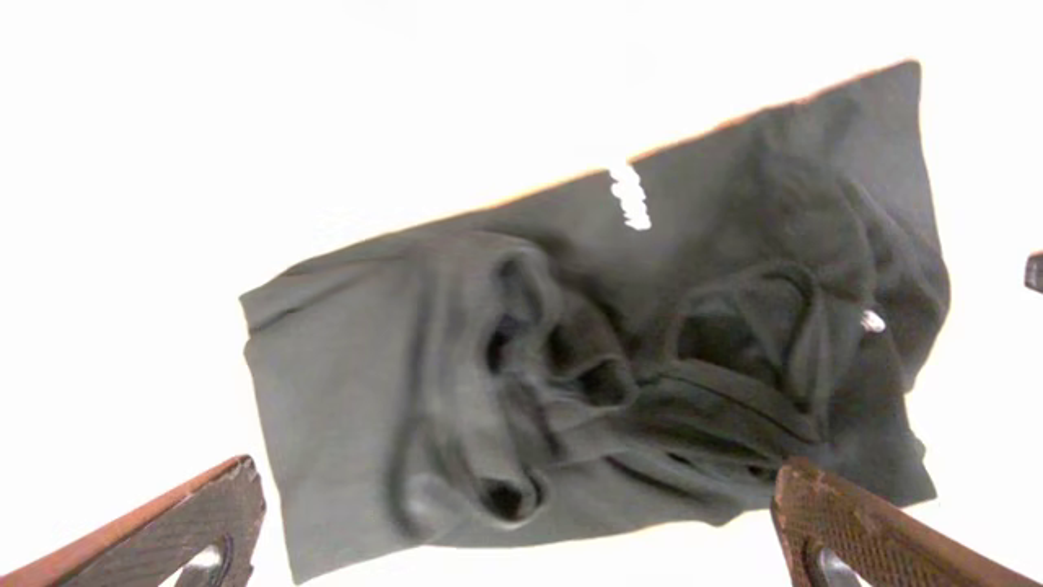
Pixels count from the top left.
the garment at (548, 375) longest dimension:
40 cm
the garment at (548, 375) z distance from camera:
26 cm
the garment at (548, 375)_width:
20 cm
